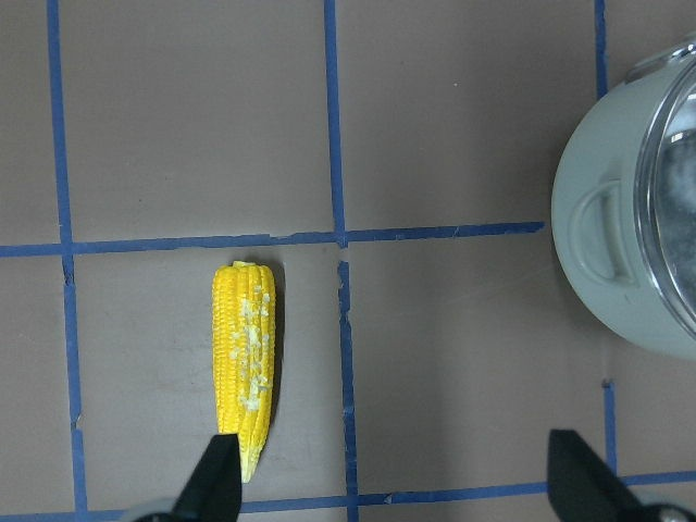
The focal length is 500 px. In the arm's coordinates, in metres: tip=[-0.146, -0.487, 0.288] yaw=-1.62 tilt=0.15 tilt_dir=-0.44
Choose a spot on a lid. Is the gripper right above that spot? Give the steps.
Lid: at (672, 266)
Spot straight below the gripper: (349, 336)
Offset right in the image ≈ 0.210 m
Offset up in the image ≈ 0.055 m
Image right, in the arm's axes = (cos(yaw), sin(yaw)) = (cos(-1.62), sin(-1.62)) = (-0.049, -0.999)
Image up, in the arm's axes = (-sin(yaw), cos(yaw)) = (0.999, -0.049)
Move = offset right × image right + offset up × image up = 0.210 × (-0.049, -0.999) + 0.055 × (0.999, -0.049) = (0.045, -0.212) m
New position = tip + move = (-0.146, -0.487) + (0.045, -0.212) = (-0.101, -0.699) m
Length of the move = √(0.045² + (-0.212)²) = 0.217 m
Lined up (within 0.02 m)? 0.217 ≥ 0.02, so no
